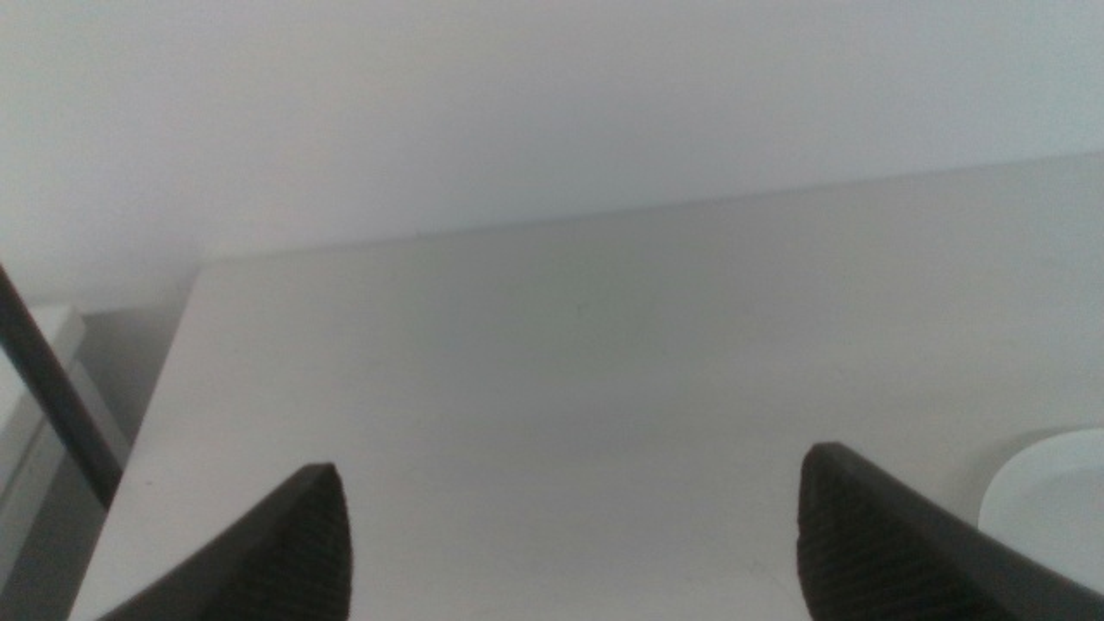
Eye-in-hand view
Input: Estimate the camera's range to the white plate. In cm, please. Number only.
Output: 40.6
